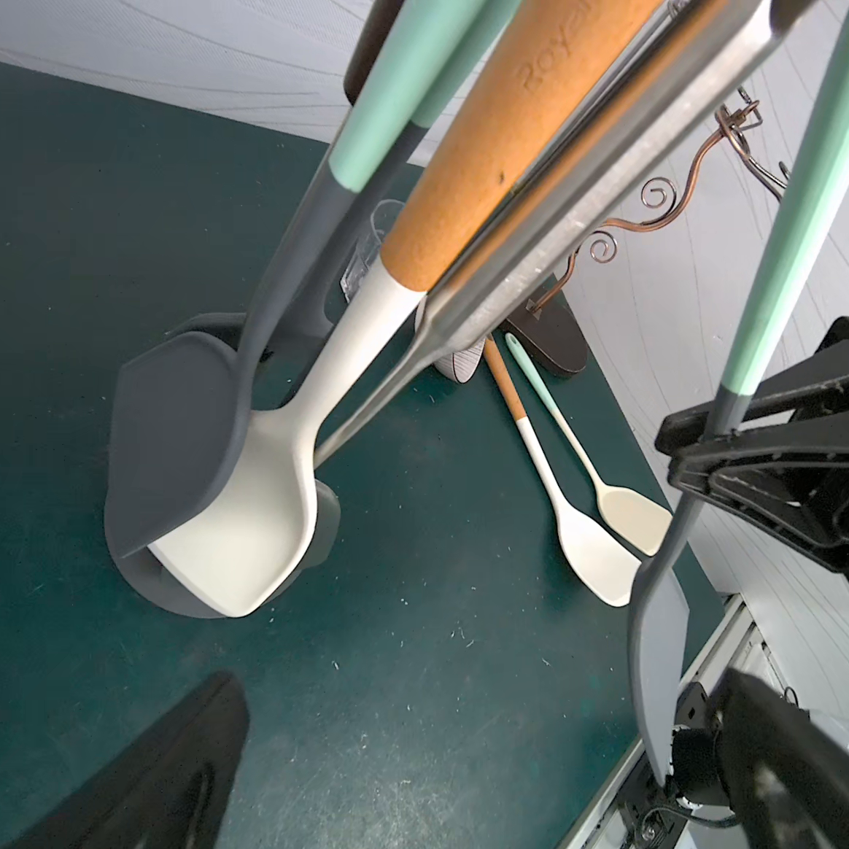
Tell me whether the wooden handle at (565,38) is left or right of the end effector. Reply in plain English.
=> To line up with the wooden handle at (565,38), the gripper must shift right.
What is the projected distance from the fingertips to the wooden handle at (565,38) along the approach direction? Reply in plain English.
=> Along where the gripper points, the separation between its tips and the wooden handle at (565,38) is 47 millimetres.
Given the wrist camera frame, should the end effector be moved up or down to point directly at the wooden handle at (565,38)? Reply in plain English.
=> In the camera picture, the jaws need to travel toward the wooden handle at (565,38) by going up.
